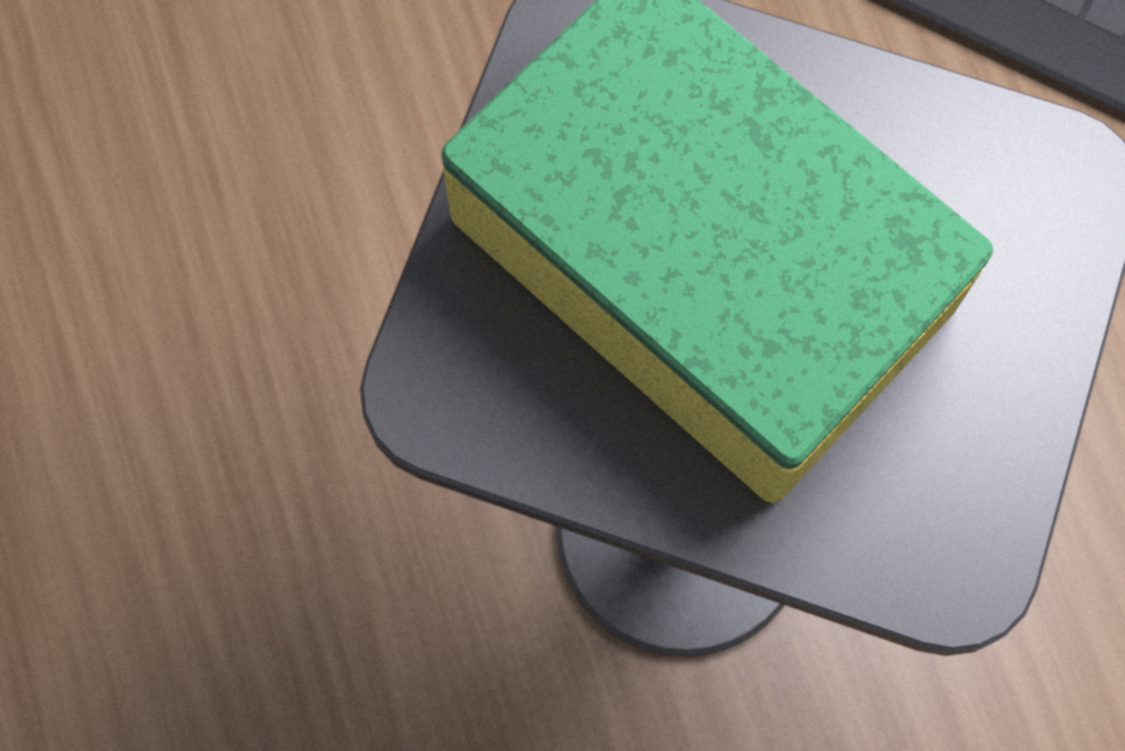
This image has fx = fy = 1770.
Query: Which is closer to where the photo was taken from, point column 627, row 565 or point column 777, row 601? Use a full sentence.
Result: In this photo, of point column 627, row 565 and point column 777, row 601, the one closer to the camera is point column 777, row 601.
Query: Is the camera more than 17 cm away from the sponge at column 711, row 230? (yes/no)
Result: yes
Query: How do point column 890, row 501 and point column 855, row 665 compare, which is closer to the camera? Use a full sentence.
Result: Of point column 890, row 501 and point column 855, row 665, the camera is closer to point column 890, row 501.
Query: What is the true 3D distance from point column 1048, row 76 to the sponge at column 711, row 230? No need to be exact. Use a full sentence.
Result: The distance of point column 1048, row 76 from the sponge at column 711, row 230 is about 38 cm.
Query: Give me the range from the camera to point column 1123, row 64. No need to be exact. Use a full sentence.
Result: Point column 1123, row 64 appears at a camera distance of 69 cm.
